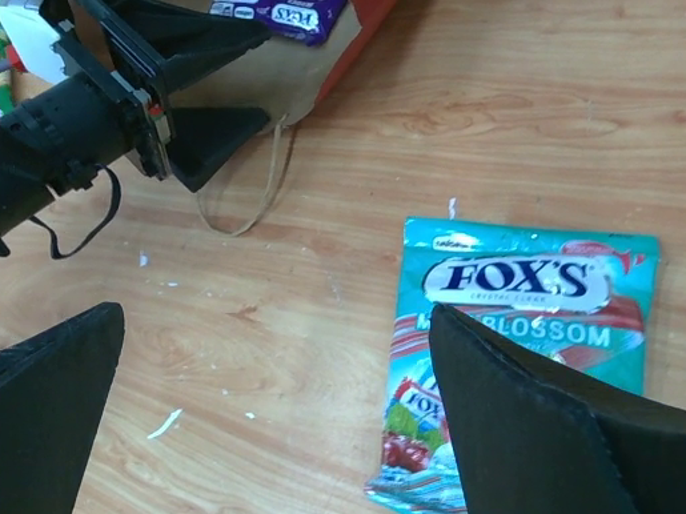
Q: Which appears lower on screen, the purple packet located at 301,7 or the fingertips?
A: In the photo, the fingertips appear lower than the purple packet located at 301,7.
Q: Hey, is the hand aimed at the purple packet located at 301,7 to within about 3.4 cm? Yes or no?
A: no
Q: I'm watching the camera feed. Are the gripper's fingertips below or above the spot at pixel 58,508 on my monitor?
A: In the photo, the gripper's fingertips are above the spot at pixel 58,508.
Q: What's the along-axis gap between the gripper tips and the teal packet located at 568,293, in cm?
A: In the gripper's forward direction, the gap from the tips to the teal packet located at 568,293 measures 7.3 cm.
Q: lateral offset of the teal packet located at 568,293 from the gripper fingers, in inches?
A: The side offset from the fingertips to the teal packet located at 568,293 works out to 5.8 in right.
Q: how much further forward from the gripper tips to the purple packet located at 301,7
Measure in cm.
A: The approach depth from the fingertips to the purple packet located at 301,7 is about 33.5 cm.
